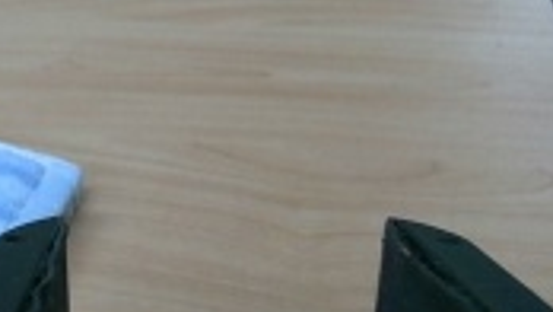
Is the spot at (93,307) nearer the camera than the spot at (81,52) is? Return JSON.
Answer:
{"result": true}
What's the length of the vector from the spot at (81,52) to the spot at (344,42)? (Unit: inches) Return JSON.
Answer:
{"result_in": 5.2}
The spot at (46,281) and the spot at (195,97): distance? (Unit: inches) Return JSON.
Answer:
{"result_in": 9.5}
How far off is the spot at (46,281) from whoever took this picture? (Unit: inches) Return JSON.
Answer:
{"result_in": 3.2}
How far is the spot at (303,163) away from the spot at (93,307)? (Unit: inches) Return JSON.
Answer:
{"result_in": 4.1}
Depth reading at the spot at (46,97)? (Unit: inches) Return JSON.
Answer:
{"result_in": 12.5}
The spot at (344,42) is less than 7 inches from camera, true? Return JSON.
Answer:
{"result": false}
